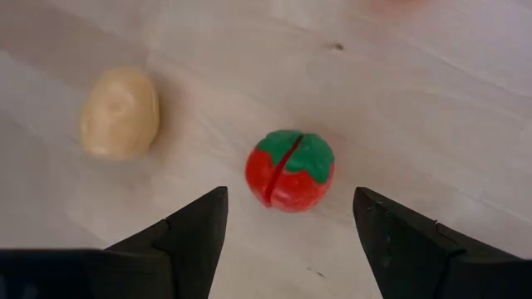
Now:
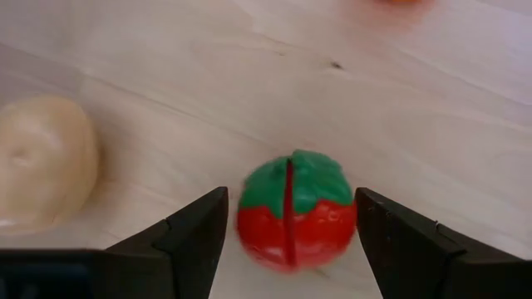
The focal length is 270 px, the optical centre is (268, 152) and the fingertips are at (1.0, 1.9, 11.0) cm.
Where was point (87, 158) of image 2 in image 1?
[153, 113]
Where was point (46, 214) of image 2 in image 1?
[128, 147]
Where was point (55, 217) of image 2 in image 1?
[133, 150]
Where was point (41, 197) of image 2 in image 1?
[125, 136]
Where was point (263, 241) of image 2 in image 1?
[259, 176]
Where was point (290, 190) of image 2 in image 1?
[289, 155]
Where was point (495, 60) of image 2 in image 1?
[480, 47]
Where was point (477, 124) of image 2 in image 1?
[454, 102]
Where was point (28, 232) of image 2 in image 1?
[117, 159]
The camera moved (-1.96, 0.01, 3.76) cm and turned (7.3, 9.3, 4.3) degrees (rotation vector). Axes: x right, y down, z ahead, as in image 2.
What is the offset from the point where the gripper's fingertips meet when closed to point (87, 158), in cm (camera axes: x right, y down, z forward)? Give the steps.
Match in image 1: (153, 113)
Lens distortion: small
Corrected for the turn = (153, 113) rotated by (-7.3, -9.3, -4.3) degrees = (97, 157)
Shift in x = 97 − 87 = 10 px
Pixels from centre = 97 − 268 = -171 px
Depth = (focal length × move right − pixels from centre × move ahead) ÷ shift = (270 × (-1.96) − (-171) × 3.76) ÷ 10 = (-529.2 − (-642.96)) ÷ 10 = 113.76 ÷ 10 = 11.4 cm
Right of the camera = (x − centre x) × depth ÷ focal length = (87 − 268) × 11.4 ÷ 270 = -7.6 cm
Down from the camera = (y − centre y) × depth ÷ focal length = (158 − 152) × 11.4 ÷ 270 = 0.3 cm
Offset = (right, down, depth) − fingertips = (-7.6, 0.3, 11.4) − (1.0, 1.9, 11.0) = (-8.6, -1.6, 0.4) cm
Between the fingers? no
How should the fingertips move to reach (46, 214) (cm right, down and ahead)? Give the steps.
Match in image 1: (128, 147)
Lens distortion: small, but the point shifts too little to triangulate reliably
Depth by eye ≈ 10.7 cm
Right of the camera = (x − centre x) × depth ÷ focal length = (46 − 268) × 10.7 ÷ 270 = -8.8 cm
Down from the camera = (y − centre y) × depth ÷ focal length = (214 − 152) × 10.7 ÷ 270 = 2.5 cm
Offset = (right, down, depth) − fingertips = (-8.8, 2.5, 10.7) − (1.0, 1.9, 11.0) = (-9.8, 0.6, -0.3) cm
Between the fingers? no
